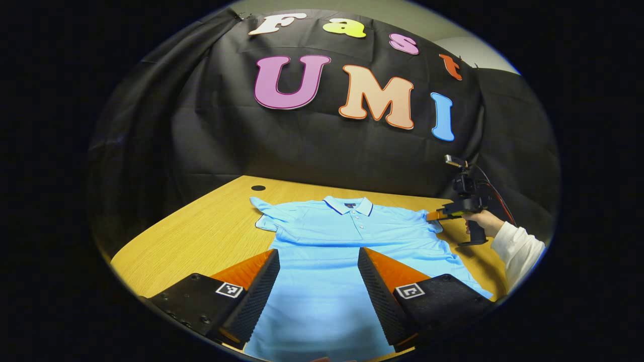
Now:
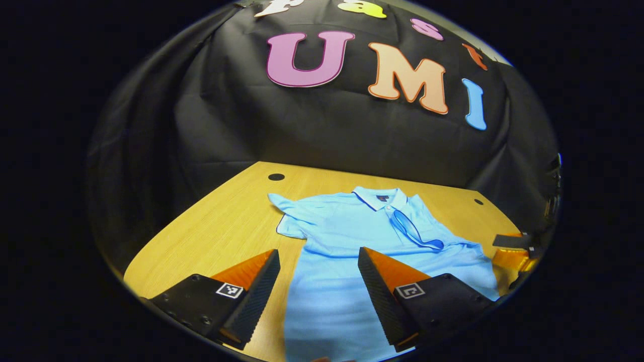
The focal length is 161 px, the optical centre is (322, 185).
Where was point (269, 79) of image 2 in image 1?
[256, 100]
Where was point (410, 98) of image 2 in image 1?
[377, 117]
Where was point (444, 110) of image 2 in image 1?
[409, 126]
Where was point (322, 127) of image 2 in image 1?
[299, 145]
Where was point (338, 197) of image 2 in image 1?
[310, 204]
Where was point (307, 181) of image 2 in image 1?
[284, 191]
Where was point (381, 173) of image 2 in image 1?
[351, 185]
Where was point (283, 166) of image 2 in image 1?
[264, 180]
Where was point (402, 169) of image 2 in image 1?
[370, 181]
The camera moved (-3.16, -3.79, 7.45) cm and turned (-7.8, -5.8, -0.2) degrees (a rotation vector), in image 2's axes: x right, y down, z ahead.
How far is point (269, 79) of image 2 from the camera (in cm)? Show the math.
Match in image 1: (256, 100)
Lens distortion: too large to triangulate
Estimated depth ≈ 43.6 cm
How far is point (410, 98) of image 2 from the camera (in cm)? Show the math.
Match in image 1: (377, 117)
Lens distortion: too large to triangulate
Estimated depth ≈ 42.6 cm
